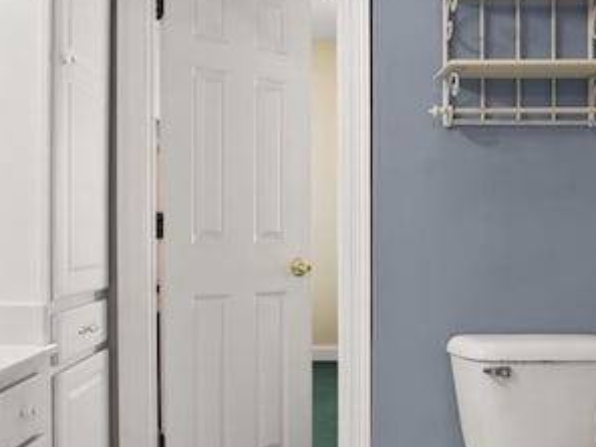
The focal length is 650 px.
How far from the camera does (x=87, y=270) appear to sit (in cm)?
183

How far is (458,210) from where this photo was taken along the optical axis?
6.66 feet

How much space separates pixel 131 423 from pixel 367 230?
3.12 ft

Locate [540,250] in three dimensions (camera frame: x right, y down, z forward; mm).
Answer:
(747, 86, 2030)

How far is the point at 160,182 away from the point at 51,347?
81 cm

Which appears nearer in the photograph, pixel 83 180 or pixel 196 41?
pixel 83 180

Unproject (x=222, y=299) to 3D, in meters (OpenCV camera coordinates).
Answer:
(-0.27, 0.27, 2.31)

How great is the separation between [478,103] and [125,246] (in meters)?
1.18

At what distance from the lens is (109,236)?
2.04 metres

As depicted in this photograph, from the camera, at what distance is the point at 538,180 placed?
203 cm

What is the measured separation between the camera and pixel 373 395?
79.4 inches

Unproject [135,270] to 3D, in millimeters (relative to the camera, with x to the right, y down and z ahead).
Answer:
(-508, 150, 2033)

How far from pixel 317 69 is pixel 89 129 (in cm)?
360

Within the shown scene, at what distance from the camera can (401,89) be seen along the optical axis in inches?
80.2

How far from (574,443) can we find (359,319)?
0.69 meters

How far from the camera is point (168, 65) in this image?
2.21m

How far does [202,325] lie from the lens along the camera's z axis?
226 centimetres

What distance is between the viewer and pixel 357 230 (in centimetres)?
202

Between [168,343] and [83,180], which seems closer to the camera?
[83,180]

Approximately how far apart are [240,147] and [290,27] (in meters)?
0.54
